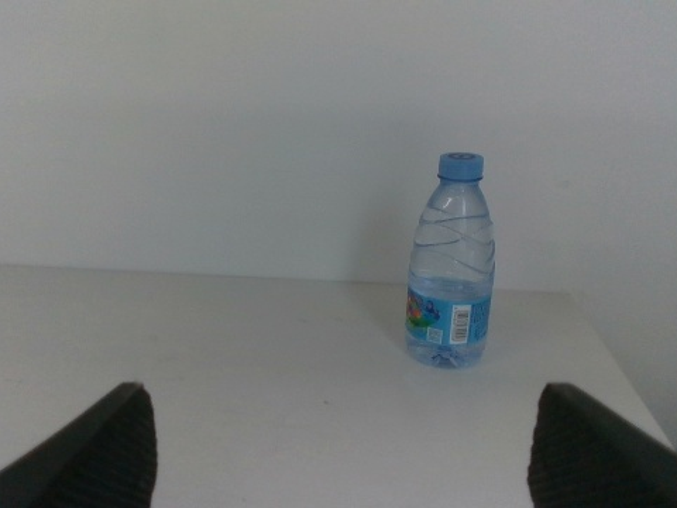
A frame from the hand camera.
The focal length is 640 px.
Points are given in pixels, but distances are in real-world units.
Prompt: Point (629, 289) from point (68, 297), distance?
Response: Approximately 55.4 centimeters

Prompt: Point (384, 445) from point (518, 69), distance?
Response: Approximately 35.8 centimeters

Prompt: Point (248, 195) from point (114, 457), distance?
Response: Approximately 55.5 centimeters

Prompt: How much distance separates the camera from point (384, 445)?
Response: Approximately 41.8 centimeters

